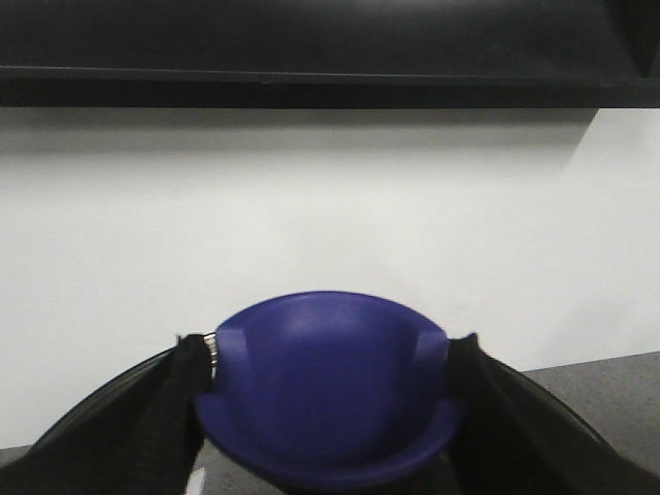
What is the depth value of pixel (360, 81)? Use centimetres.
32.0 cm
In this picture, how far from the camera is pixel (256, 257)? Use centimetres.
42.1 cm
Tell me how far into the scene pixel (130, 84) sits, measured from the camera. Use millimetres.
289 mm
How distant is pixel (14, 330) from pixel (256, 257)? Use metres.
0.189 m
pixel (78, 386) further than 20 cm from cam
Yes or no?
Yes
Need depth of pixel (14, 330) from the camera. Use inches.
15.4 in
